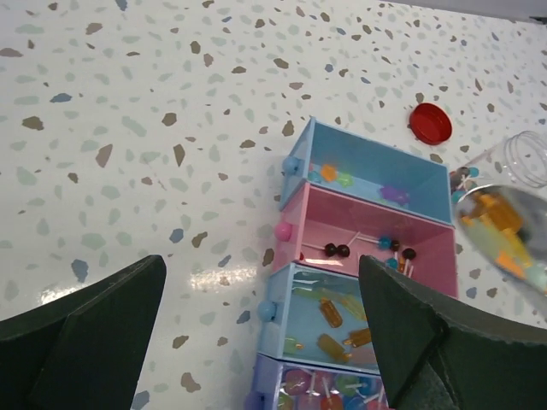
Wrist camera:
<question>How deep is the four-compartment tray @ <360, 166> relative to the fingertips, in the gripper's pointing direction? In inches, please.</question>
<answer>8.5in</answer>
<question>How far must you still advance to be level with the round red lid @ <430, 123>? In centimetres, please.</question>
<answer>33.3cm</answer>
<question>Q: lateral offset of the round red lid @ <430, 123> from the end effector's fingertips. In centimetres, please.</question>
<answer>Right by 23.2cm</answer>
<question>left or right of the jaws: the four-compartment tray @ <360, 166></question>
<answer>Right</answer>
